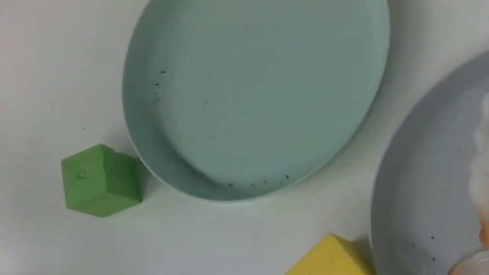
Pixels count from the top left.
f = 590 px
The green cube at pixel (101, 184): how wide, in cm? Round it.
5
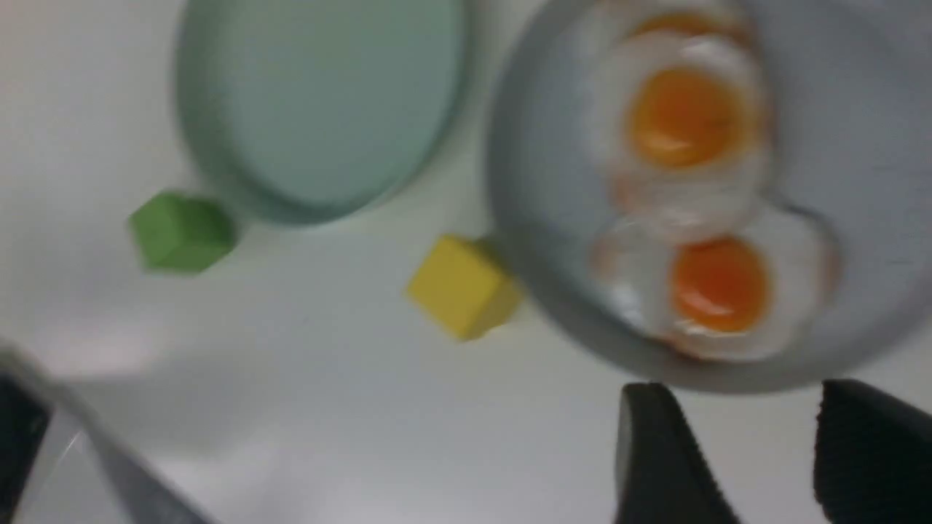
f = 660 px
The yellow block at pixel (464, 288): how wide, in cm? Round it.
5
